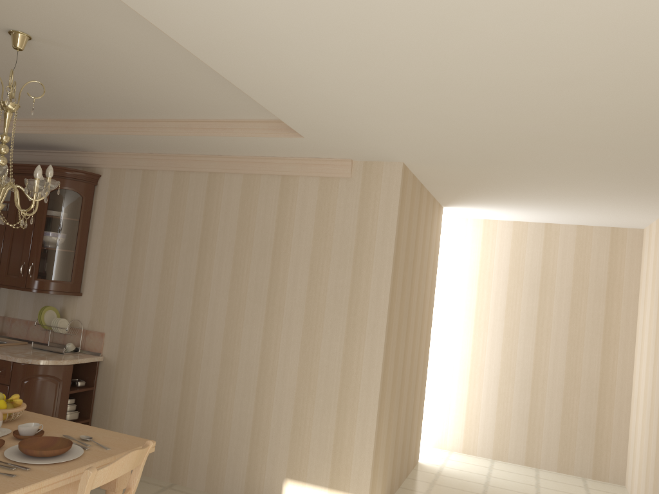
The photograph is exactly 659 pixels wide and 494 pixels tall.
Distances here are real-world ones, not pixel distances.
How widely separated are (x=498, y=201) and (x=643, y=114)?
250 cm

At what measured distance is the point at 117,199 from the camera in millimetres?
4717

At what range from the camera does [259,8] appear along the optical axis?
1.93m

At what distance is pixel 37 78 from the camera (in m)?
3.30

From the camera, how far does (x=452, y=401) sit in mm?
6096

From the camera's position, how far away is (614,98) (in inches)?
93.2

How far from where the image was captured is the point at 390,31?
6.52ft

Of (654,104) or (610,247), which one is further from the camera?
(610,247)

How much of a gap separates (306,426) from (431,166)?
2.01m

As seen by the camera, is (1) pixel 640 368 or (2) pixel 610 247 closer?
(1) pixel 640 368

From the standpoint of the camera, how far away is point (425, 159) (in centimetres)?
378

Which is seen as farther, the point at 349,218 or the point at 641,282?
the point at 641,282

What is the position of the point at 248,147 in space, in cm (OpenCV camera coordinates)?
(-57, -70, 401)

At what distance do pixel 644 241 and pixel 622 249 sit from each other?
210mm

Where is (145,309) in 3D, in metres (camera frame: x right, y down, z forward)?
(-1.46, 0.49, 4.52)

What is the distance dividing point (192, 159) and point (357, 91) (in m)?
2.21

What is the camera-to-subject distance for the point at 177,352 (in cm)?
438

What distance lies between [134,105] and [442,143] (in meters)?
1.95

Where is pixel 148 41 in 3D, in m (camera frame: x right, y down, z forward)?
(-0.82, -0.93, 2.57)

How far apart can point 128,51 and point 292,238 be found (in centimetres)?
181

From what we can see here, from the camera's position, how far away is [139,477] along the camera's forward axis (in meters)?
2.49

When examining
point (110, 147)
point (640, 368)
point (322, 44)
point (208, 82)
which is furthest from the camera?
point (640, 368)

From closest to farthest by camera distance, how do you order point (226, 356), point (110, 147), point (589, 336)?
point (226, 356) < point (110, 147) < point (589, 336)
